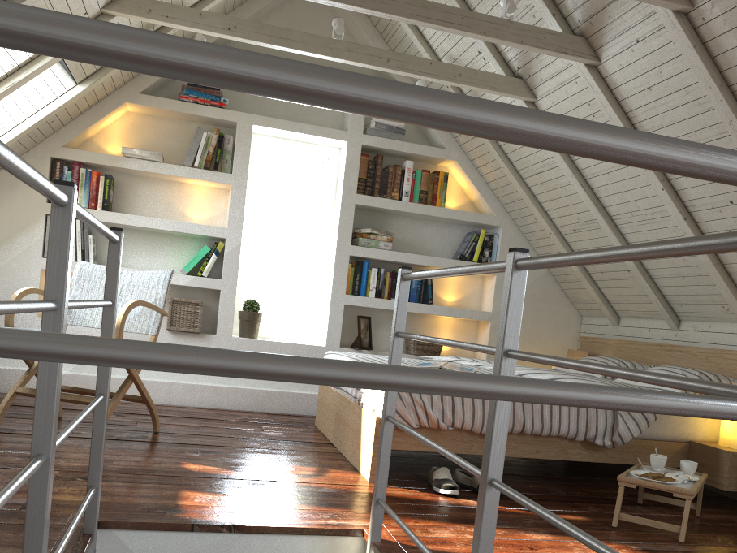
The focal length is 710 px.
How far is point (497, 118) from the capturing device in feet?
1.50

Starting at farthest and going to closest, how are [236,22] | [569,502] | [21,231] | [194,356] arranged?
[21,231], [236,22], [569,502], [194,356]

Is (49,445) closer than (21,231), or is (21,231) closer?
(49,445)

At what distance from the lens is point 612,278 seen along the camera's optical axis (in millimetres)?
4355

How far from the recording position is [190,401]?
4.36 meters

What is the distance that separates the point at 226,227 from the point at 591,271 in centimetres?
231

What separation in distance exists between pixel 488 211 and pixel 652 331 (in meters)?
1.40

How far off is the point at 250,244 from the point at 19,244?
1.38 meters

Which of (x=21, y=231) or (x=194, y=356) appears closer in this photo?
(x=194, y=356)

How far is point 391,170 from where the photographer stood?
15.9 feet

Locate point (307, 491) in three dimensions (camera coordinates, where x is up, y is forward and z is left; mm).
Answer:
(-792, 2570, 228)

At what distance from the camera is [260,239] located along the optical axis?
16.2 feet

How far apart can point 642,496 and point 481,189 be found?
99.8 inches

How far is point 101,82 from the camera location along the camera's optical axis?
3989 mm

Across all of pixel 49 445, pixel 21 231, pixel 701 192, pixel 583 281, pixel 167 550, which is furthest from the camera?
pixel 583 281

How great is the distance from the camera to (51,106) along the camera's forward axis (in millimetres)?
3867

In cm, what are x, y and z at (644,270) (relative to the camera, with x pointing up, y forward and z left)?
(3, 398, -154)

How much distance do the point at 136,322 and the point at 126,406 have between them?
0.89 m

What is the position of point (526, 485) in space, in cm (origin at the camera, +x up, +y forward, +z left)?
(-93, 308, -70)

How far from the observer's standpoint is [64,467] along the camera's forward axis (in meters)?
2.56

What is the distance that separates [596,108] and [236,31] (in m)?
1.70

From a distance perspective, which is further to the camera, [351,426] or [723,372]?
[723,372]

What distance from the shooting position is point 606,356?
13.7 feet
